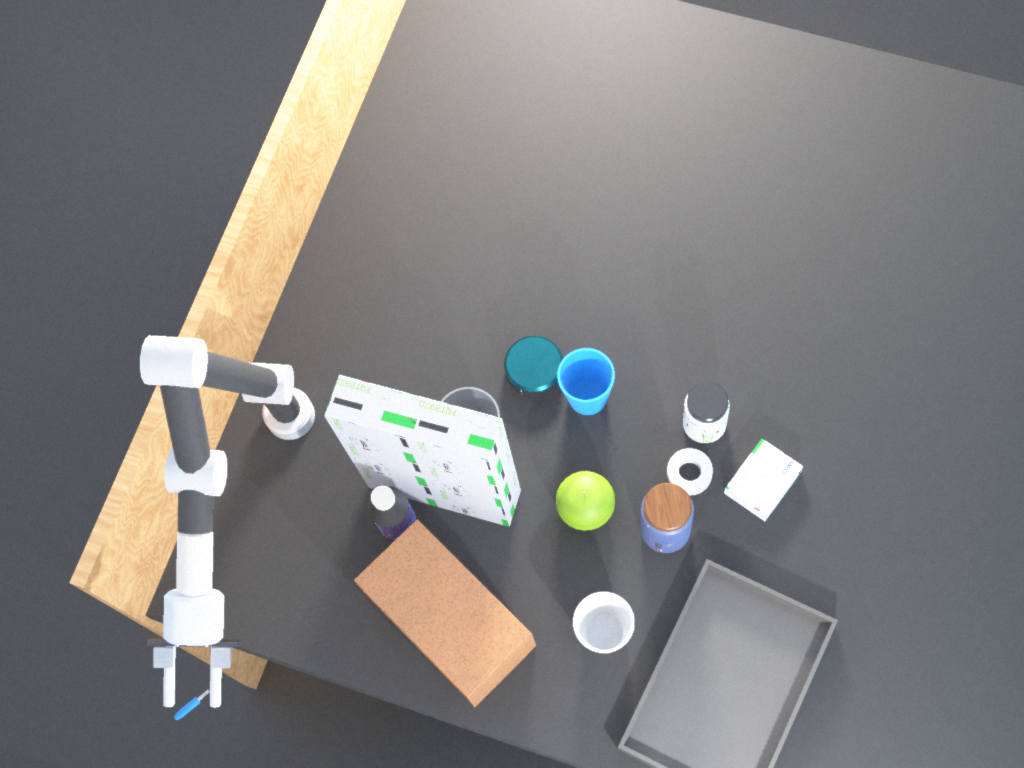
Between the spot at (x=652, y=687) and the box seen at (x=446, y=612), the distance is 0.30 meters.
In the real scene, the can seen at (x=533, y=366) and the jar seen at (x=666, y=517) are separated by 0.32 meters, point to point.
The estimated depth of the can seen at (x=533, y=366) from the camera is 2.11 meters.
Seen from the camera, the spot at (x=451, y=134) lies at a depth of 2.28 meters.
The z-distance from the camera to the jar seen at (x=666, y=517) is 1.92 meters.
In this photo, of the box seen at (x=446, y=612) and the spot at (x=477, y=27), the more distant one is the spot at (x=477, y=27).
